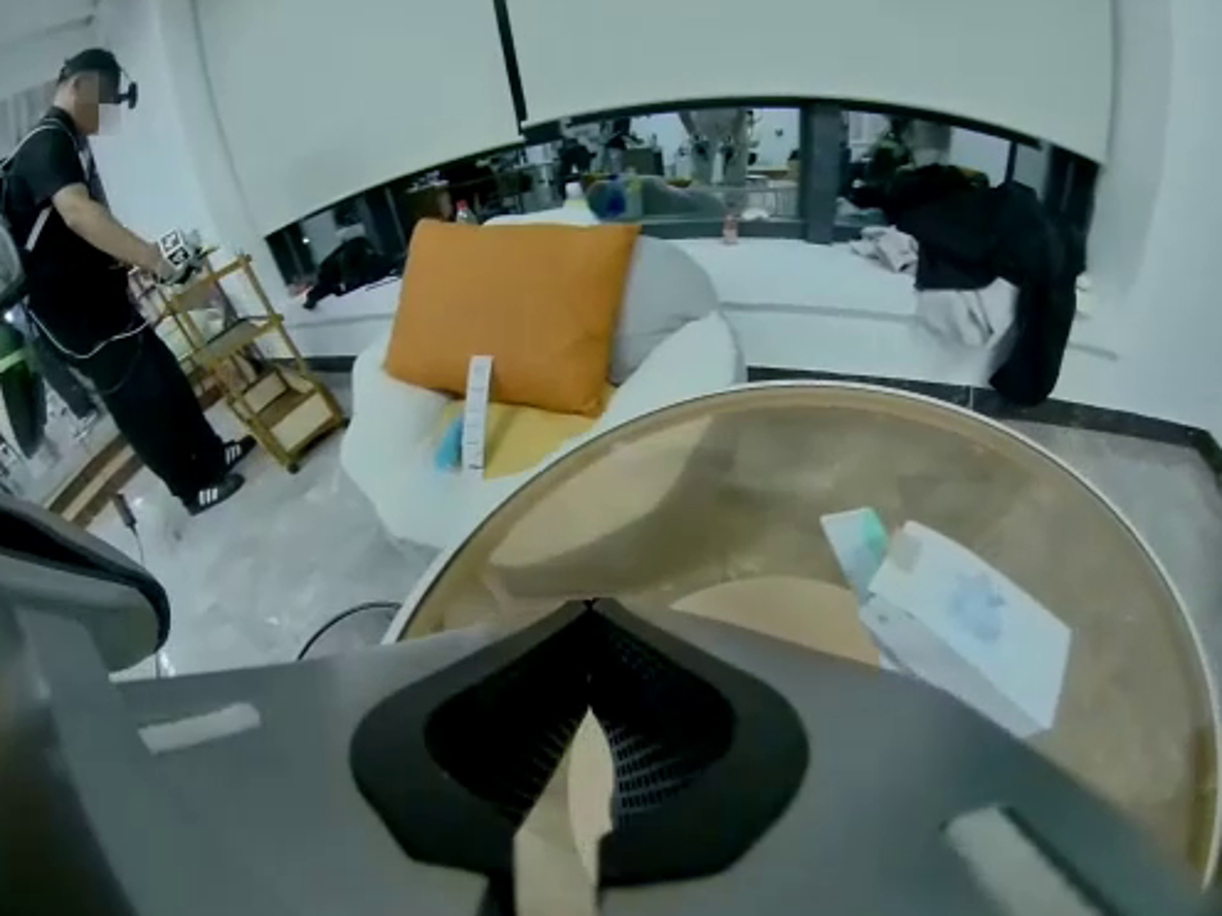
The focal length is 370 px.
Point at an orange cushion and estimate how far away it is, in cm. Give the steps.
Position in the image: (534, 297)
Opposite edges: (491, 395), (525, 226)
Size in the image = sqrt((525 - 491)^2 + (395 - 226)^2) = 172 px
Real size: about 33.8 cm
Distance = focal length * real size / size in the image = 370 * 33.8 / 172 = 72.7 cm
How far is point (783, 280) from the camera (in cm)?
82.3
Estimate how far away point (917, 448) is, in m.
0.302
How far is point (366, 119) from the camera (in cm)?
98.5
